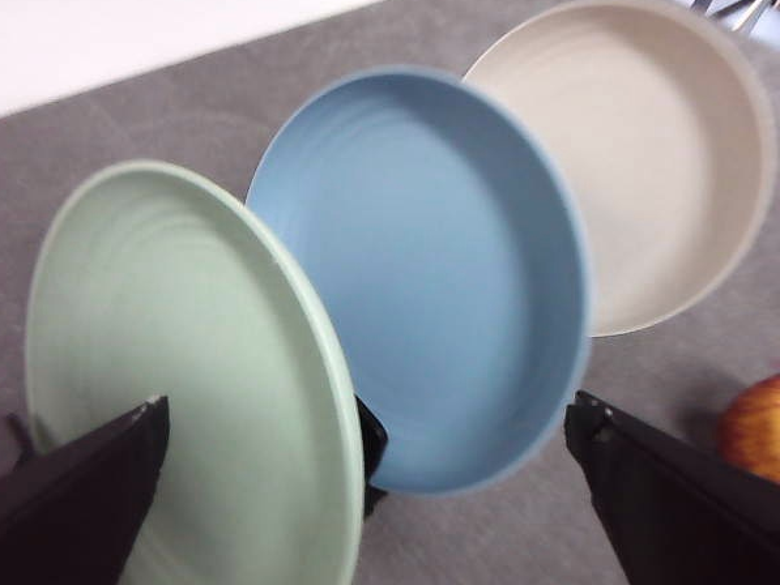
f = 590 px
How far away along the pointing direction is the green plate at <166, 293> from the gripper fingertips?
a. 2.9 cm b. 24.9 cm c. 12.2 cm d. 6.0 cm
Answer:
c.
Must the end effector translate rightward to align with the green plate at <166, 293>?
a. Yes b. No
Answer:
b.
